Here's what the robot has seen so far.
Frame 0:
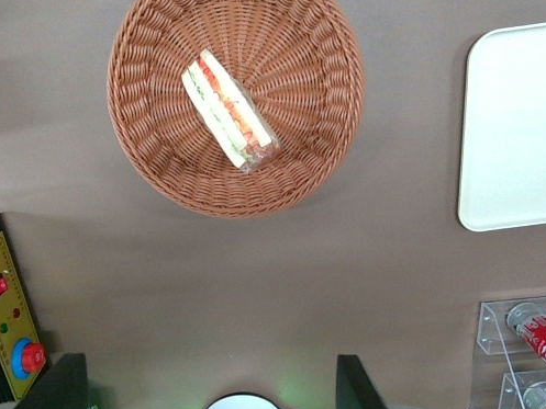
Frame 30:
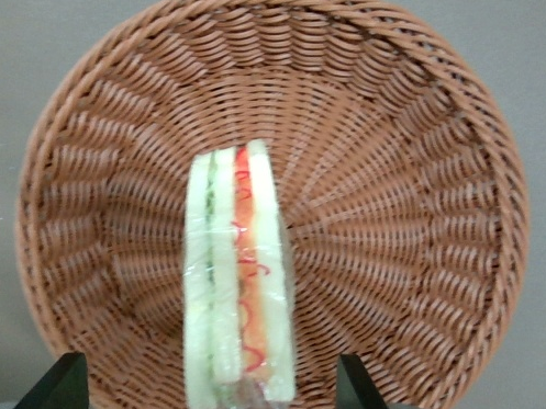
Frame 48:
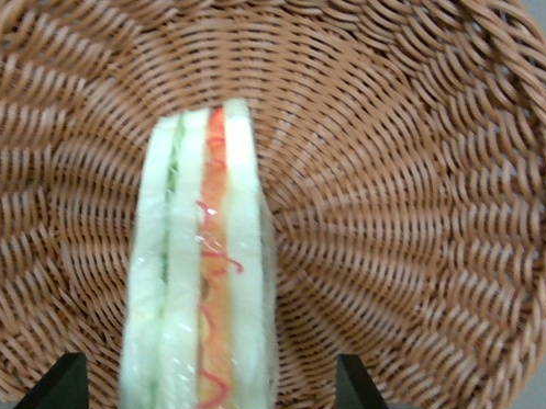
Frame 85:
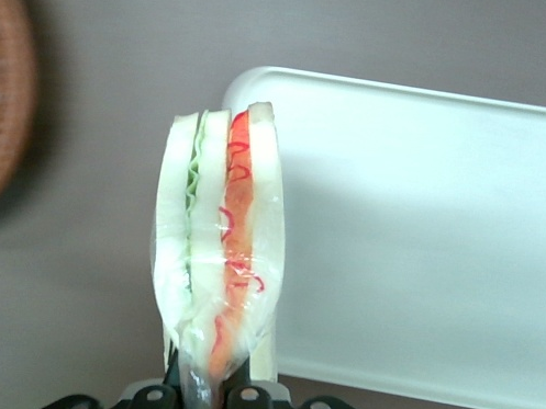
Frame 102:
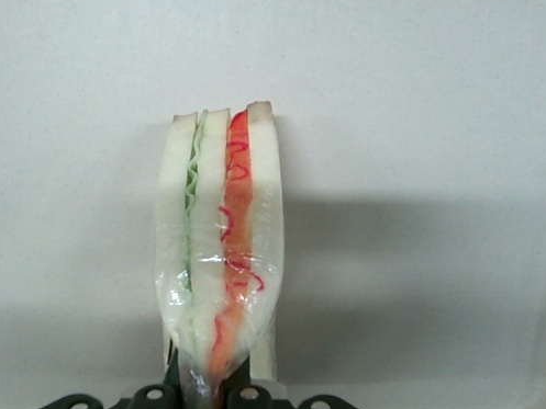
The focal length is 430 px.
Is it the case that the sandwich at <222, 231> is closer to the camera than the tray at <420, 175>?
Yes

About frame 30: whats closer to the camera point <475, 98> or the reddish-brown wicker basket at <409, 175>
Comparing how far point <475, 98> and the reddish-brown wicker basket at <409, 175> are from the camera, the nearer is point <475, 98>.

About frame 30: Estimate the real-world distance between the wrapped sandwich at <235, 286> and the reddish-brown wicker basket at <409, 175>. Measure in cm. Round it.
As the crow flies, the wrapped sandwich at <235, 286> to the reddish-brown wicker basket at <409, 175> is 14 centimeters.

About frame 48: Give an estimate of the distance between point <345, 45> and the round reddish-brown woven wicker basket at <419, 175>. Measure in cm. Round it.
As the crow flies, point <345, 45> to the round reddish-brown woven wicker basket at <419, 175> is 8 centimeters.

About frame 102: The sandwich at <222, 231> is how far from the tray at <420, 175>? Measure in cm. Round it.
A string stretched from the tray at <420, 175> to the sandwich at <222, 231> would measure 12 centimeters.

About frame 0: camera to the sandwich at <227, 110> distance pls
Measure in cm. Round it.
The camera is separated from the sandwich at <227, 110> by 46 centimeters.

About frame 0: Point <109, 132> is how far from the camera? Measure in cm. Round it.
The distance between the lens and point <109, 132> is 55 centimeters.

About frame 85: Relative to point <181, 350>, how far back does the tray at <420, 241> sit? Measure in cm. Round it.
Compared with point <181, 350>, the tray at <420, 241> is farther from the lens by 22 centimeters.

